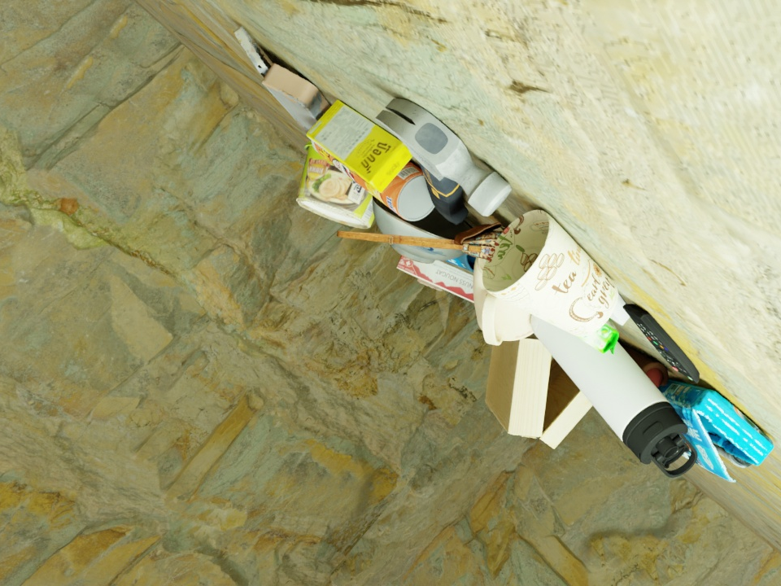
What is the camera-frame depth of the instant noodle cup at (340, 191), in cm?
114.2
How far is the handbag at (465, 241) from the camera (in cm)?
79.3
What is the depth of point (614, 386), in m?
0.80
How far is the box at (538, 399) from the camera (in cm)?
104.7
